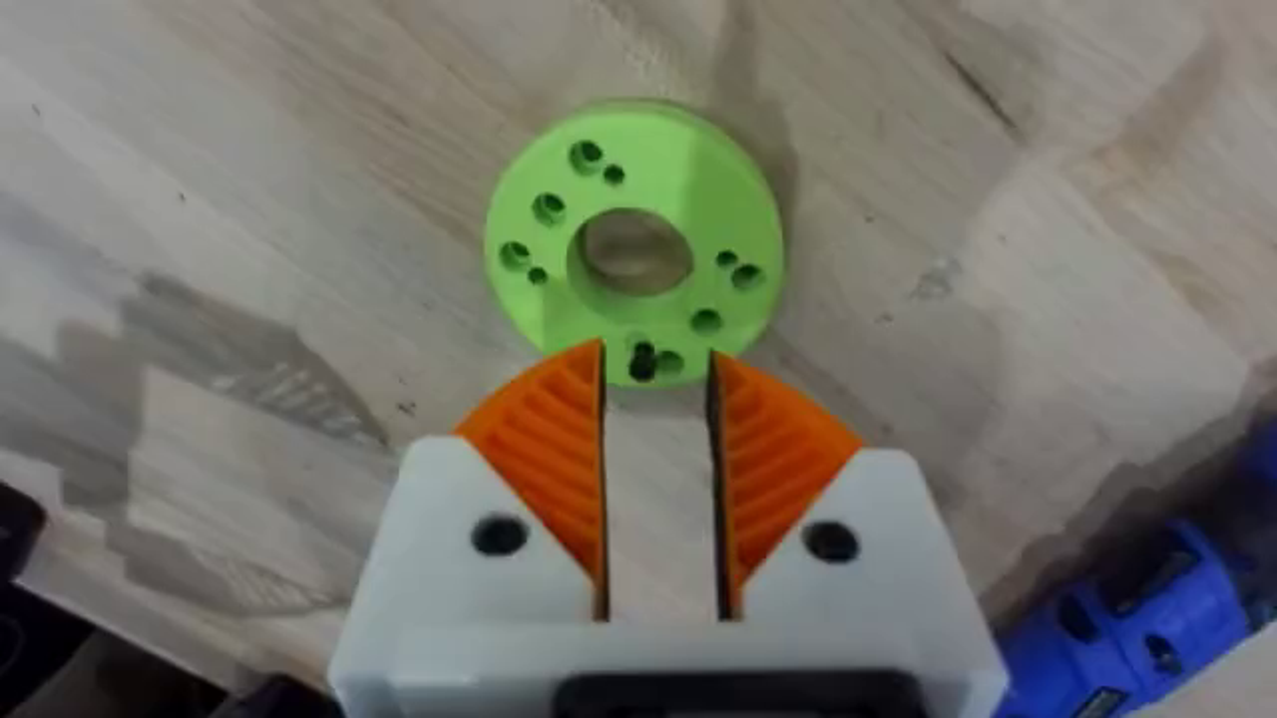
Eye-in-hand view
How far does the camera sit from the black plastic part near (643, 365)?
22.6 cm
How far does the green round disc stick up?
2.0 cm
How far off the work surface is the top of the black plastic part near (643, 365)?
2.2 cm
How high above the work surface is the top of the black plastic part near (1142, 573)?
3.0 cm
